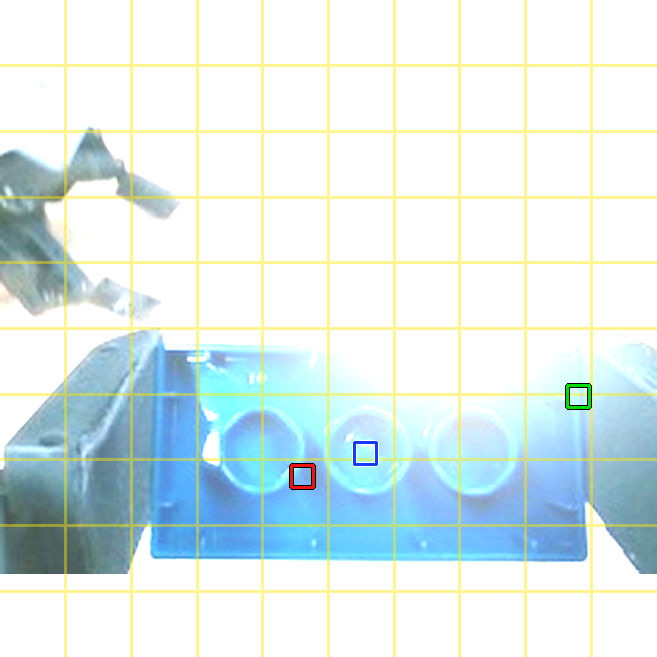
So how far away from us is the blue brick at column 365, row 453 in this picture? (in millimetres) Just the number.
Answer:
91
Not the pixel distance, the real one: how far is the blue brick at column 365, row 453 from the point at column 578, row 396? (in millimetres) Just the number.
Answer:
32
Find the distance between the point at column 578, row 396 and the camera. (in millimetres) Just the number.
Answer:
91
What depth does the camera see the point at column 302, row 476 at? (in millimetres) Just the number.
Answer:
91
